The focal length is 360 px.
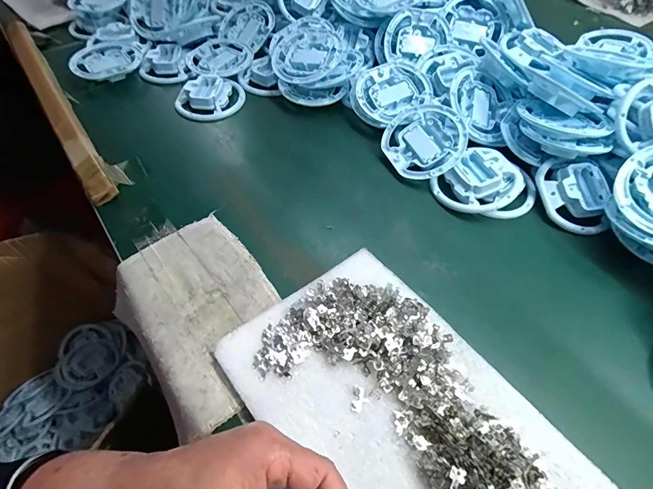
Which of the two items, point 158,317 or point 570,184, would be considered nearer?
point 158,317

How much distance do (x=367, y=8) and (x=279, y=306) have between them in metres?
0.490

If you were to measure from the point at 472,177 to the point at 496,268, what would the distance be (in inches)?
4.43

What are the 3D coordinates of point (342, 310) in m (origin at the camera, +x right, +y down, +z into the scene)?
(0.015, 0.061, 0.332)

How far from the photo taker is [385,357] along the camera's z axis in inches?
12.41

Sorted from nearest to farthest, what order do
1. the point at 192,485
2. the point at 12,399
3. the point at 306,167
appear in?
the point at 192,485, the point at 306,167, the point at 12,399

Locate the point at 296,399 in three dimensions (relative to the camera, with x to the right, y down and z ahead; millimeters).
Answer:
(-25, 131, 303)

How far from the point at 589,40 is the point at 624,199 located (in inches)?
13.79

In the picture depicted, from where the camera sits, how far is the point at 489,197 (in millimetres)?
434

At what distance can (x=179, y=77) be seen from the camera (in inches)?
23.99

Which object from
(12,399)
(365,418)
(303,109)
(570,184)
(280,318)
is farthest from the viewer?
(12,399)

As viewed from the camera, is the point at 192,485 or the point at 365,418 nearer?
the point at 192,485

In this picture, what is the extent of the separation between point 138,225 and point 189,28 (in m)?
0.393

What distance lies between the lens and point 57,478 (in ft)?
0.693

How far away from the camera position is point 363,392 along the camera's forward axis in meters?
0.307

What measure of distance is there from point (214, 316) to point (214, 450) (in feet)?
0.495

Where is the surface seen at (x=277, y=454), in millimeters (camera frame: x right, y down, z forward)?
(-29, 124, 212)

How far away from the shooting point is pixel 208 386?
0.312 metres

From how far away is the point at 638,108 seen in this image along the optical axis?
0.401 meters

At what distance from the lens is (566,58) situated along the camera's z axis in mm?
514

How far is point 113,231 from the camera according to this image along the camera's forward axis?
0.425 metres

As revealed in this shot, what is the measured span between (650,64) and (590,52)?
75mm

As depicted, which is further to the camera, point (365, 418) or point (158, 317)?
point (158, 317)
